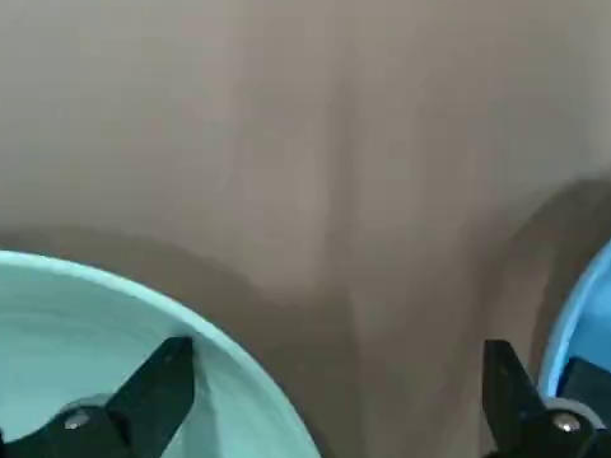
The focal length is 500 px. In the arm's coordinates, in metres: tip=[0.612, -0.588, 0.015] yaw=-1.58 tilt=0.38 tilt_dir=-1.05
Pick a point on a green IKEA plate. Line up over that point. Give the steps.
Green IKEA plate: pixel (52, 331)
Where the gripper would land: (332, 337)
Error right in the picture: about -0.082 m
Error up in the picture: about 0.010 m
Picture right, in the arm's axes = (cos(yaw), sin(yaw)) = (cos(-1.58), sin(-1.58)) = (-0.009, -1.000)
Picture up, in the arm's axes = (-sin(yaw), cos(yaw)) = (1.000, -0.009)
Move = error right * picture right + error up * picture up = -0.082 * (-0.009, -1.000) + 0.010 * (1.000, -0.009) = (0.011, 0.082) m
New position = tip + move = (0.612, -0.588) + (0.011, 0.082) = (0.623, -0.506) m
Length of the move = sqrt(0.011^2 + 0.082^2) = 0.083 m
Lined up already (within 0.02 m)? 0.083 >= 0.02, so no
